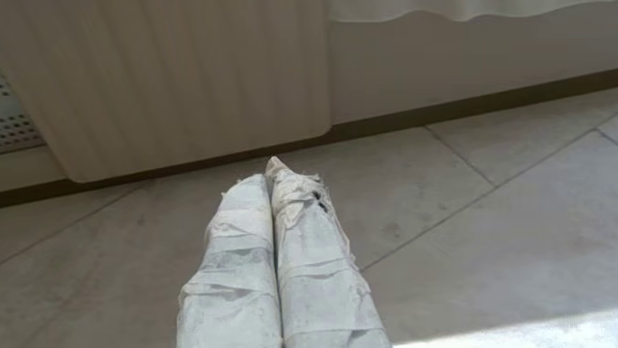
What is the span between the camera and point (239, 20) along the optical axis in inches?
28.36

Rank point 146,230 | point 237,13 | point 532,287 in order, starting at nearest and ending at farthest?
point 237,13 < point 532,287 < point 146,230

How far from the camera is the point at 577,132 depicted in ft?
3.073

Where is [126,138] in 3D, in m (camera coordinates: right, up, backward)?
(-0.269, 0.053, -0.836)

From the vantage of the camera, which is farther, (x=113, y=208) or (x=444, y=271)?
(x=113, y=208)

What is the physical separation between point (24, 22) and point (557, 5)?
0.658 m

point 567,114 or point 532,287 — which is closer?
point 532,287

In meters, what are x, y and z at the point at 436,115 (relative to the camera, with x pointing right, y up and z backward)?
(0.197, 0.090, -0.955)

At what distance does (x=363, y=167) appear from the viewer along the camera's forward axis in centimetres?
92.4

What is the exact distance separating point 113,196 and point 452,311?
553 millimetres

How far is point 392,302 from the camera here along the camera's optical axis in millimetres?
778

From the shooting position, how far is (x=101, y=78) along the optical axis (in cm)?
74.4

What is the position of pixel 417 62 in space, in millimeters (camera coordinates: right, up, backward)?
(149, 154, -853)

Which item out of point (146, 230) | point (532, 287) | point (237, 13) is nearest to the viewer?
point (237, 13)

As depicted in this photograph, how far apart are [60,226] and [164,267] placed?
0.689 feet

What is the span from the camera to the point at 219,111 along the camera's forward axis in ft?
2.729

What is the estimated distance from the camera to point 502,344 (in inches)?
29.03

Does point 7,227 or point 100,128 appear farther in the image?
point 7,227

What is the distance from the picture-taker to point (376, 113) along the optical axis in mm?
920

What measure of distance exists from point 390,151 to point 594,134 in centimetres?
29.7

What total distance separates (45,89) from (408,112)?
539 mm

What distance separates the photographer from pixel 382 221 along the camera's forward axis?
0.859 meters

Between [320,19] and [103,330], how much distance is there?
1.683ft
